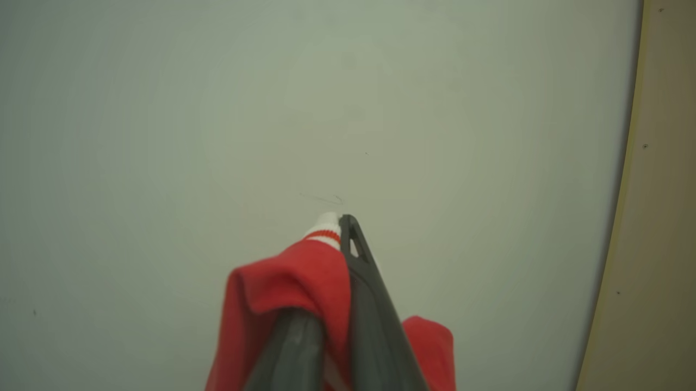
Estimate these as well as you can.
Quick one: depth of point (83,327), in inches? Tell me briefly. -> Looking through the camera, point (83,327) is about 15.0 in away.
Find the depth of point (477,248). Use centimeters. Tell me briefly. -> From where the picture was taken, point (477,248) is about 51.1 cm away.
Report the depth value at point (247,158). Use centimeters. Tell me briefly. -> The camera sees point (247,158) at a depth of 42.7 cm.
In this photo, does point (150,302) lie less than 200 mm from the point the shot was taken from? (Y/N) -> N
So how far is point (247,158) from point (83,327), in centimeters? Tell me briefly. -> Taking depth into account, point (247,158) and point (83,327) are 37.2 cm apart.
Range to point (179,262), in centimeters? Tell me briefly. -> Point (179,262) sits 41.7 cm from the camera.
